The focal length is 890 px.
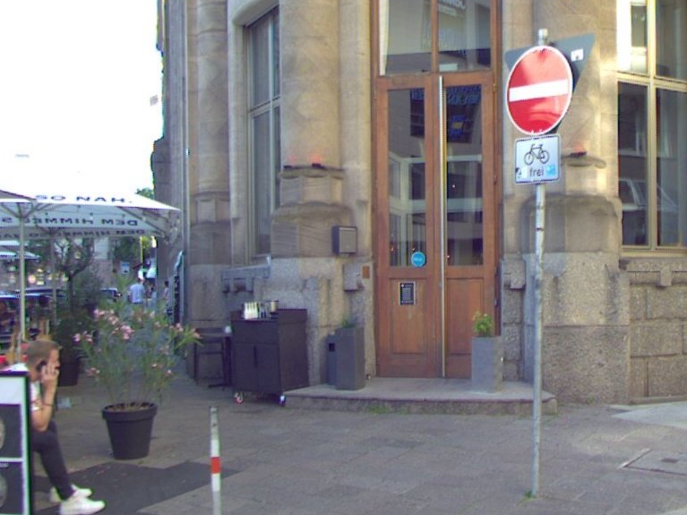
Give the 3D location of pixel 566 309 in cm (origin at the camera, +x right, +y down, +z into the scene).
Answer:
(260, 58, 1017)

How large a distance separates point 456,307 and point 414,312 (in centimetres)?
55

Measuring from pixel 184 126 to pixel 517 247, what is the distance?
238 inches

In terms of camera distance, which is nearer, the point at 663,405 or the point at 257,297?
the point at 663,405

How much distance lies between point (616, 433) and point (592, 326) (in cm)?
212

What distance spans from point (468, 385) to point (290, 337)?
7.19ft

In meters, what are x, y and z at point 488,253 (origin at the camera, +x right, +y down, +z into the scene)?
(1.83, -0.05, 11.05)

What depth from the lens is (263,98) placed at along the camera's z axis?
14.2 meters

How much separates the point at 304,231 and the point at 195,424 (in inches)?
115

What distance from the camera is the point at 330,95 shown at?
1148 cm

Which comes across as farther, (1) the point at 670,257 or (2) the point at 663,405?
(1) the point at 670,257

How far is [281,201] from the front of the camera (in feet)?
37.6

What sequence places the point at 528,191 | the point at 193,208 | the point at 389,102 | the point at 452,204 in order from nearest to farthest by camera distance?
the point at 528,191
the point at 389,102
the point at 452,204
the point at 193,208

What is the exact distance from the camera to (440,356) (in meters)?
11.2

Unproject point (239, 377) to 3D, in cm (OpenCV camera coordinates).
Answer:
(-127, 142, 1097)

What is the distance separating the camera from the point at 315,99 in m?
11.4

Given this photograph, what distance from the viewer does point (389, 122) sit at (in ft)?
37.6

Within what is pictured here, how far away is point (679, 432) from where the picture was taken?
27.2 ft

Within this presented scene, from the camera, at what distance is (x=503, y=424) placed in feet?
28.7

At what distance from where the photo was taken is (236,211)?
1397cm

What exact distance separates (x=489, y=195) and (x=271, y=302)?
9.80ft

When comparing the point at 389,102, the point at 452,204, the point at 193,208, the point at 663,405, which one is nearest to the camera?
the point at 663,405
